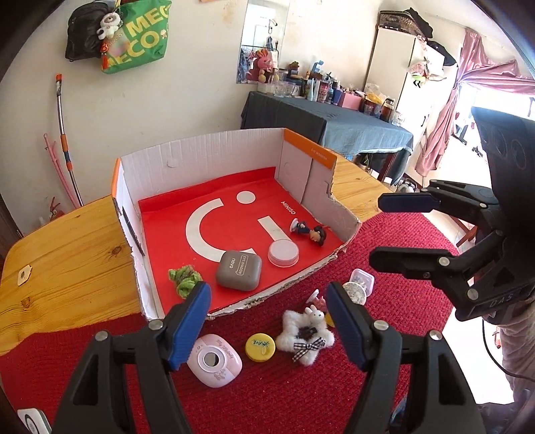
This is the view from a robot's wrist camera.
**Question:** Which has more distance from the camera: the red-floored cardboard box at (x=200, y=160) or the cluttered dark table at (x=334, y=123)?
**Answer:** cluttered dark table

**Question:** Need depth of the yellow cap at (x=260, y=346) from the camera. Give it in centimetres. Number only.
**Answer:** 17.9

**Question:** Compute the depth of the grey eyeshadow case at (x=237, y=270) in camera coordinates. Give it in centimetres. Number only.
**Answer:** 22.4

**Question:** The white round jar at (x=282, y=252): how wide (centimetres)? Number only.
**Answer:** 4.0

**Question:** between the red mat at (x=268, y=400) and the white fluffy star at (x=305, y=335) which is further from camera
**Answer:** white fluffy star

